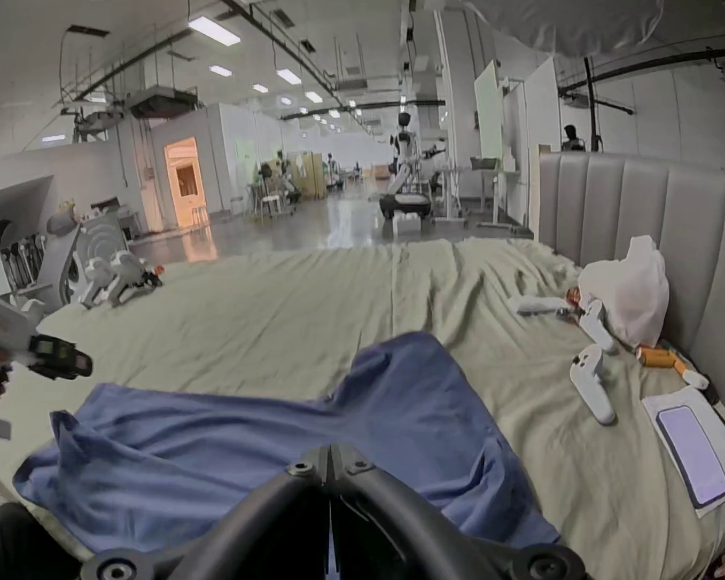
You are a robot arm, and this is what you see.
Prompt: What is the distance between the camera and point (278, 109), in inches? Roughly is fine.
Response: ~254 in

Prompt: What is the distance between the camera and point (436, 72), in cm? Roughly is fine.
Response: ~569 cm

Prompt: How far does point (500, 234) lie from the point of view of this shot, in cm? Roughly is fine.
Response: ~326 cm

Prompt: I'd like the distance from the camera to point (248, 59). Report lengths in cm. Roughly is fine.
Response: ~552 cm

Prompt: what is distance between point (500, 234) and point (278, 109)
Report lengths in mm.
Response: ~6090 mm

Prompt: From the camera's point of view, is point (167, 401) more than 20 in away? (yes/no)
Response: no

